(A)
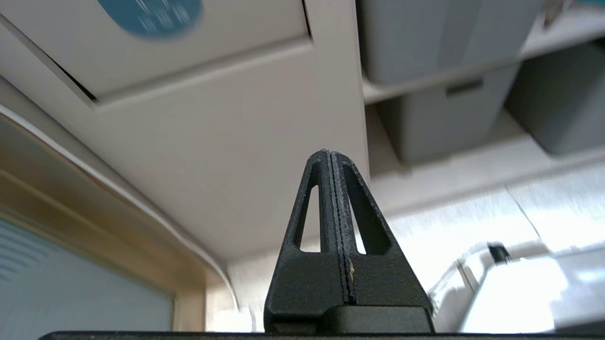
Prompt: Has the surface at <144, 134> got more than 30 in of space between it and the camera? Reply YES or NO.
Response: NO

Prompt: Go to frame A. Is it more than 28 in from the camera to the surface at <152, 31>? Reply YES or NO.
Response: NO

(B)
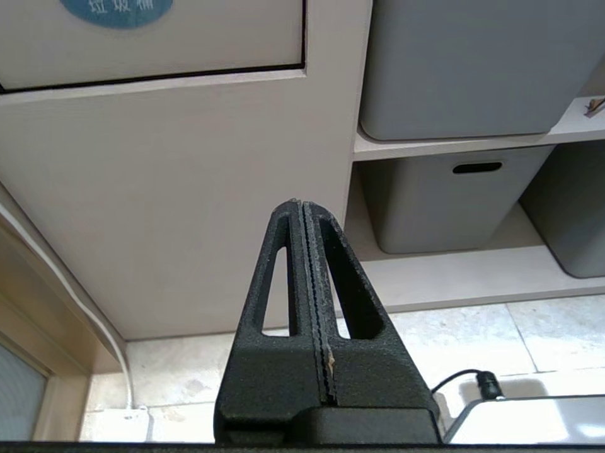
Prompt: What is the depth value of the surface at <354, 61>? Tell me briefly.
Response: I'd say 14.8 in.

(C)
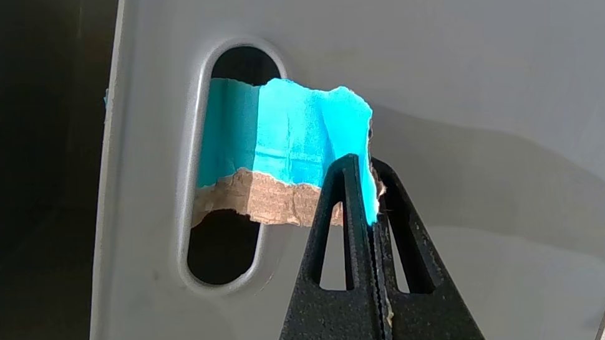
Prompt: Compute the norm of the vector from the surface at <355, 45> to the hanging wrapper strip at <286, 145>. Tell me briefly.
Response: Approximately 1.7 in.

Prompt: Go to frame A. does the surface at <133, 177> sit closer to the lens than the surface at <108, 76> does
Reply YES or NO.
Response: NO

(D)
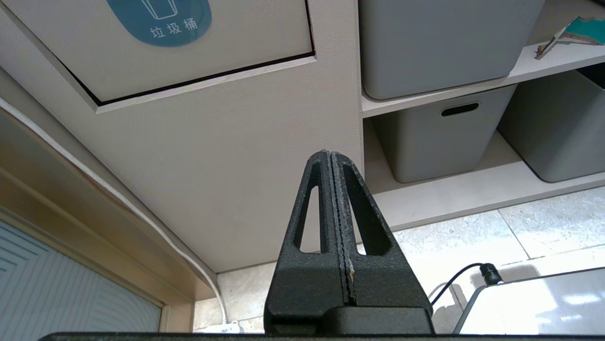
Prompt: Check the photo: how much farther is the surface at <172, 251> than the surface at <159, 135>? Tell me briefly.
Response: I'd say 8.4 in.

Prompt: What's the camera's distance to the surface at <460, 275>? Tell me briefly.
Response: I'd say 28.4 in.

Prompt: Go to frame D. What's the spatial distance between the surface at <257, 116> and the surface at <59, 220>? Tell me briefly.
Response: That's roughly 13.7 in.

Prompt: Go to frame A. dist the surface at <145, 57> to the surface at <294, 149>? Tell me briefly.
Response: Roughly 9.6 in in a straight line.

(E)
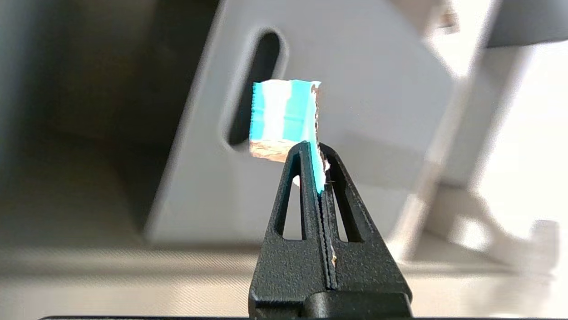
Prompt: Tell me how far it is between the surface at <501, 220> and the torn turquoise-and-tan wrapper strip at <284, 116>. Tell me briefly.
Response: Estimated: 26.7 in.

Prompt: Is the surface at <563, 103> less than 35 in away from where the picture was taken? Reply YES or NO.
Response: YES

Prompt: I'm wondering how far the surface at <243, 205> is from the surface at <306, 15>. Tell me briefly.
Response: Just about 5.5 in.

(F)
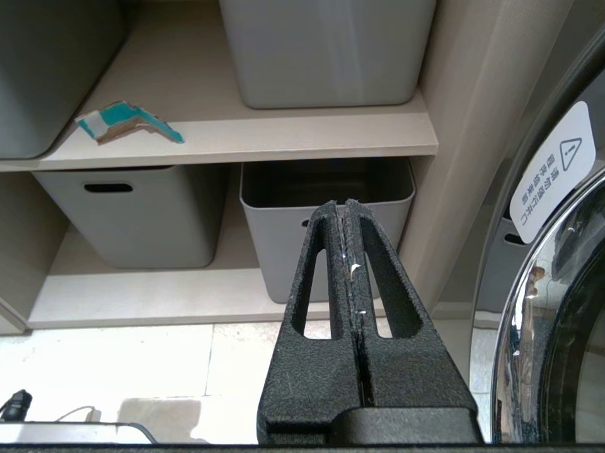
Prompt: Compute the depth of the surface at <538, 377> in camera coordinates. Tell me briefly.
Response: Somewhere near 11.6 in.

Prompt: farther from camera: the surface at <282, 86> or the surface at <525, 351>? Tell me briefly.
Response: It's the surface at <282, 86>.

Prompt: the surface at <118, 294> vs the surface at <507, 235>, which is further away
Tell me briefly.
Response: The surface at <118, 294>.

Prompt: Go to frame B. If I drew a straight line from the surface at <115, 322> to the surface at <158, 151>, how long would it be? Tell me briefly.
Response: Looks like 15.8 in.

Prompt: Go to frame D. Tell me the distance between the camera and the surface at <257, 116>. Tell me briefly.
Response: Its depth is about 16.8 in.

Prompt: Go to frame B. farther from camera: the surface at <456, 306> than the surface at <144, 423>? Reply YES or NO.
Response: YES

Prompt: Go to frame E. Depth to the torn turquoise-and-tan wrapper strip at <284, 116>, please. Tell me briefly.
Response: I'd say 6.0 in.

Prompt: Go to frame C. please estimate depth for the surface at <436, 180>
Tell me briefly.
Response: Maybe 6.7 in.

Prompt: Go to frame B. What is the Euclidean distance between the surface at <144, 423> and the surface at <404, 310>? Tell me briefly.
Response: Just about 21.0 in.

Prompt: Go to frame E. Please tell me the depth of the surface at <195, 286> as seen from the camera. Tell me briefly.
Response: Roughly 7.8 in from the viewpoint.

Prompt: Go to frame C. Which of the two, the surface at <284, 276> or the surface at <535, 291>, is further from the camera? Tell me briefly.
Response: the surface at <535, 291>

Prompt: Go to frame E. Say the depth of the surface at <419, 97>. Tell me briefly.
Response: 12.2 in, roughly.

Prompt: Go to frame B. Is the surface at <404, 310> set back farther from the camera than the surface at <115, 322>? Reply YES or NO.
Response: YES

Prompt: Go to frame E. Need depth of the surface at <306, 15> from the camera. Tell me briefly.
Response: Roughly 8.1 in from the viewpoint.

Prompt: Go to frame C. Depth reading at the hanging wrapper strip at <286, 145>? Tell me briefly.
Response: Looks like 5.4 in.

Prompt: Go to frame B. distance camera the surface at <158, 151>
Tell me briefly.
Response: It's 16.4 in away.

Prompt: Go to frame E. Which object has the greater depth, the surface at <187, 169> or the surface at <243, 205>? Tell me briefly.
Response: The surface at <243, 205> sits farther back.

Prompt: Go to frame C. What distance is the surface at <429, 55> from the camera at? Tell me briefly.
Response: Estimated at 6.2 in.

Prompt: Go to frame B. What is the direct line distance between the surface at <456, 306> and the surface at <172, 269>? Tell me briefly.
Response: Around 22.8 in, point to point.

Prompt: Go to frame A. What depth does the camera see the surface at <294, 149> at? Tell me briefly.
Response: Its depth is about 19.7 in.

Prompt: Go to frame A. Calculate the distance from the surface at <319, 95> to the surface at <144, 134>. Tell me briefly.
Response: Just about 9.7 in.

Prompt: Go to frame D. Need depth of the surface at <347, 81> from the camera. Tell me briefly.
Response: Roughly 16.1 in.

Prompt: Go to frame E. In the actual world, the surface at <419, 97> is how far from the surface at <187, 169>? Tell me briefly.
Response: It comes to 9.7 in.

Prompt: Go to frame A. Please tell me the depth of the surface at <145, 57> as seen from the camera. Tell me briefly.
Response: Somewhere near 13.8 in.

